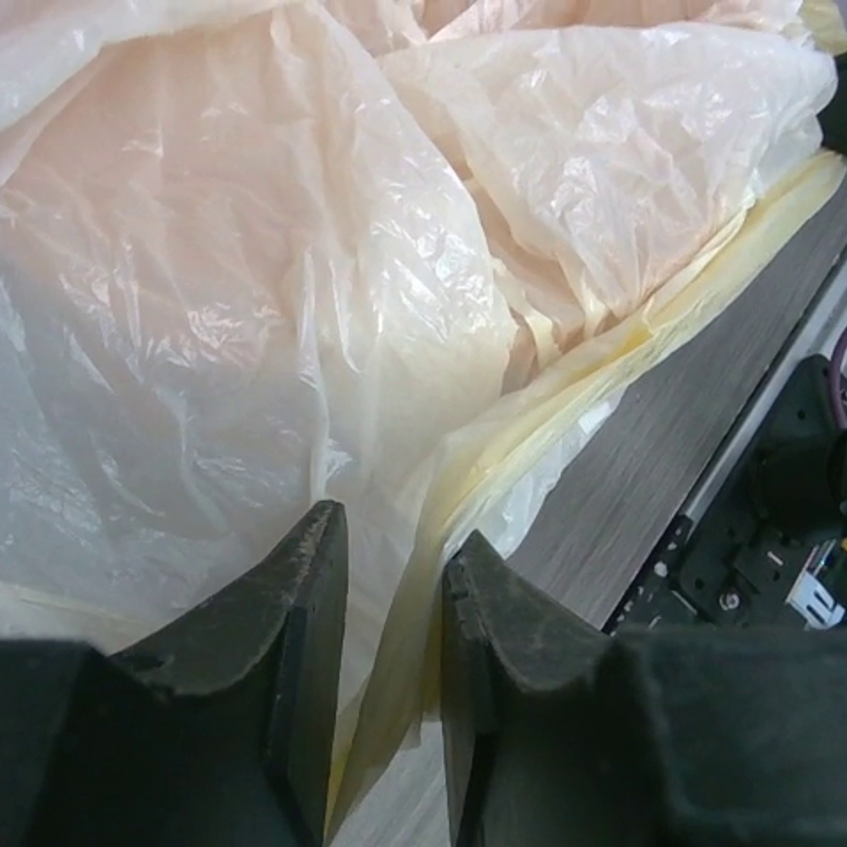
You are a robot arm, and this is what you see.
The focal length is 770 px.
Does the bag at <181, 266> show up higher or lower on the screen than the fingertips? Higher
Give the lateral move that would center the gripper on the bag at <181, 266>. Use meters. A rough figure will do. Left 0.05 m
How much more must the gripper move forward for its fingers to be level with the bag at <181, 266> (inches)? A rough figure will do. 3 in
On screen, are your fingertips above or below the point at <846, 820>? Above
